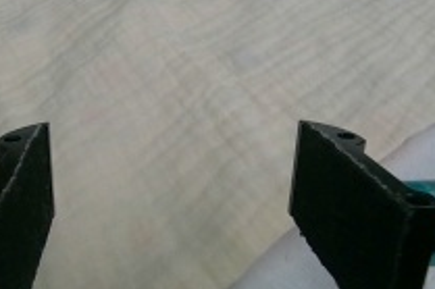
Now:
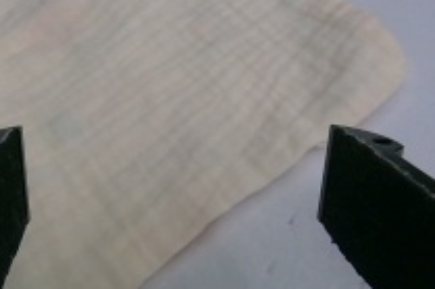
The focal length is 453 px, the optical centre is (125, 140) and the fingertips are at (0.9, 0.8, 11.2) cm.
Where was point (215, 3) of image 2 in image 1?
out of view
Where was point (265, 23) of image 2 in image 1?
out of view
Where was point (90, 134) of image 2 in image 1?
[270, 64]
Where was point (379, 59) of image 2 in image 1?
out of view
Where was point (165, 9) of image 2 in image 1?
out of view
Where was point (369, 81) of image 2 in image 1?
out of view
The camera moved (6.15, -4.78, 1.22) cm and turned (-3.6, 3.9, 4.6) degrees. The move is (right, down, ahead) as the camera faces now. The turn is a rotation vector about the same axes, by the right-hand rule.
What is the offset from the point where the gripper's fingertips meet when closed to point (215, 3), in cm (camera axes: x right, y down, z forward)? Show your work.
Match in image 1: out of view, so can't triangulate
Estimated depth ~ 22.5 cm
Right of the camera = (x - centre x) * depth / focal length = (215 - 125) * 22.5 / 453 = 4.5 cm
Down from the camera = (y - centre y) * depth / focal length = (3 - 140) * 22.5 / 453 = -6.8 cm
From the fingertips = (right, down, depth) - fingertips = (4.5, -6.8, 22.5) - (0.9, 0.8, 11.2) = (3.6, -7.6, 11.3) cm
Between the fingers? no
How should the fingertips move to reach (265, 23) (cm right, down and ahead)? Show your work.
Match in image 1: out of view, so can't triangulate
Estimated depth ~ 21.4 cm
Right of the camera = (x - centre x) * depth / focal length = (265 - 125) * 21.4 / 453 = 6.6 cm
Down from the camera = (y - centre y) * depth / focal length = (23 - 140) * 21.4 / 453 = -5.5 cm
From the fingertips = (right, down, depth) - fingertips = (6.6, -5.5, 21.4) - (0.9, 0.8, 11.2) = (5.7, -6.3, 10.2) cm
Between the fingers? no
